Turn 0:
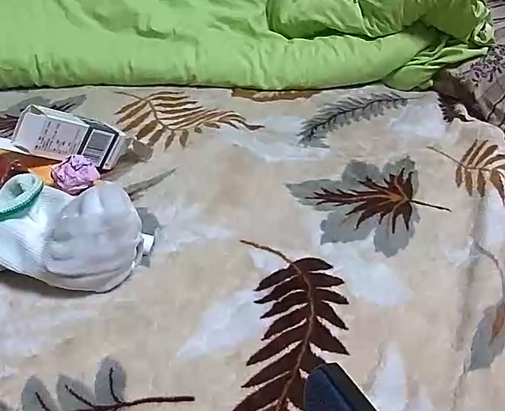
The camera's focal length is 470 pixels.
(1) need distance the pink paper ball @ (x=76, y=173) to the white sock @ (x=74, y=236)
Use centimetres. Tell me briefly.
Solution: About 8.4 cm apart.
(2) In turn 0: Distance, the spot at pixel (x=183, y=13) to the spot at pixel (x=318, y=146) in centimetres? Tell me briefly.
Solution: Somewhere around 29.6 cm.
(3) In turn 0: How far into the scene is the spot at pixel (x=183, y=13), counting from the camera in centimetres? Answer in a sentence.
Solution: It's about 61.7 cm away.
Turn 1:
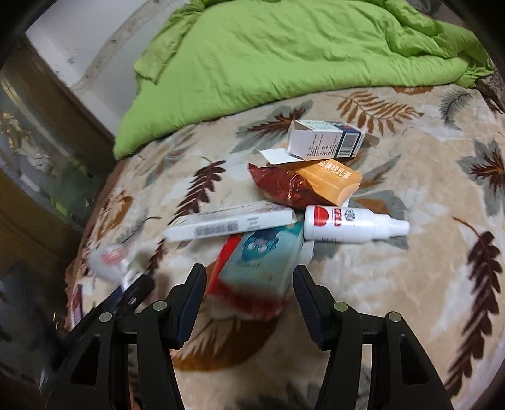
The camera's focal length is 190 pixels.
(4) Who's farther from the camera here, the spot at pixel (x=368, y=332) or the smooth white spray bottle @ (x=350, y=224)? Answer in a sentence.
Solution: That's the smooth white spray bottle @ (x=350, y=224).
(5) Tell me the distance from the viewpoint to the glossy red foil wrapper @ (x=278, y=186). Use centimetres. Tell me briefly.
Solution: Estimated at 17.3 cm.
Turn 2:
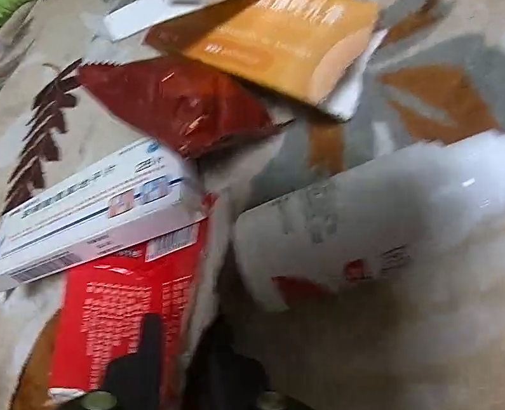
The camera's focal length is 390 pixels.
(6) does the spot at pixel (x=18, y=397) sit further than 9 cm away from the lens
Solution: Yes
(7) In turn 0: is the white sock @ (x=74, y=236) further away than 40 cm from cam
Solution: No
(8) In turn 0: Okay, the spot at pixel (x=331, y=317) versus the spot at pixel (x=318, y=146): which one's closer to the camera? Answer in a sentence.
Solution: The nearer one is the spot at pixel (x=331, y=317).
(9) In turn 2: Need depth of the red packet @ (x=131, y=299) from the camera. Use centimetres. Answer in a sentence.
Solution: It's 14.3 cm away.
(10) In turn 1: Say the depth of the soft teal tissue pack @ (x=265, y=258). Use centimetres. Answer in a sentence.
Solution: That's 15.1 cm.
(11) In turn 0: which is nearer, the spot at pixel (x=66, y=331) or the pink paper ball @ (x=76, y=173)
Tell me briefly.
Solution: The spot at pixel (x=66, y=331), it seems.
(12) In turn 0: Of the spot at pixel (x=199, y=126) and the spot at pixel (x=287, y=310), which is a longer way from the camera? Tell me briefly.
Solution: The spot at pixel (x=199, y=126), by depth.
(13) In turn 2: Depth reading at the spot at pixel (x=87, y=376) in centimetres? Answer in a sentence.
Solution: That's 12.7 cm.
